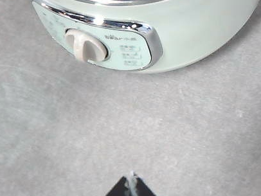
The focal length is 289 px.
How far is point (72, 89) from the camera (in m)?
0.34
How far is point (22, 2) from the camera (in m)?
0.39
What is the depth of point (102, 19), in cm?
22.0
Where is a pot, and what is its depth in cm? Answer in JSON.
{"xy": [205, 19], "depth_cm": 23.7}
